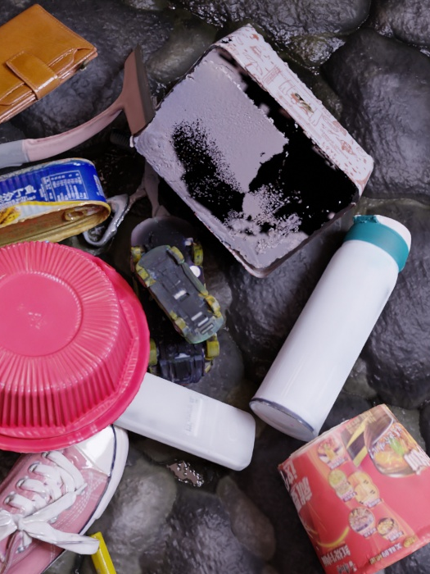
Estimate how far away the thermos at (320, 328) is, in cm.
70.1
